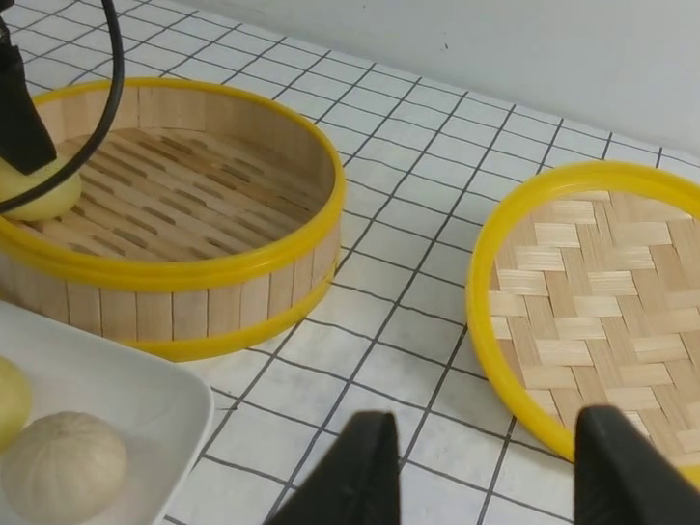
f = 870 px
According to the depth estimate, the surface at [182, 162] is 64 centimetres from the camera.
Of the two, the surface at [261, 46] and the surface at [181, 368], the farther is the surface at [261, 46].
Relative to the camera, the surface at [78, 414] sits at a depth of 43 centimetres.
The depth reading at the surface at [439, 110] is 82 centimetres.
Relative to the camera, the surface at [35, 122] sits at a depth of 51 centimetres.
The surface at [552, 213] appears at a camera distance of 57 centimetres.
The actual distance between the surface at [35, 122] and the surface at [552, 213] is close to 31 centimetres.
